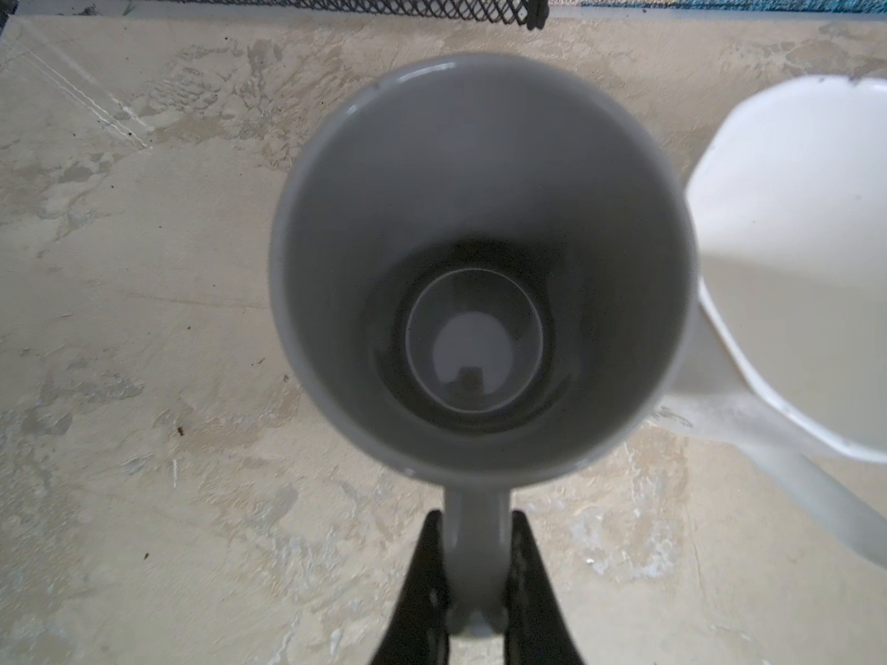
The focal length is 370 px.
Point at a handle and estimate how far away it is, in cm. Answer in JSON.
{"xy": [477, 522], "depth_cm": 6.8}
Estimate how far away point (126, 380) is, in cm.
18.3
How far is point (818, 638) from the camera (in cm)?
15.4
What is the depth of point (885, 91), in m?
0.082
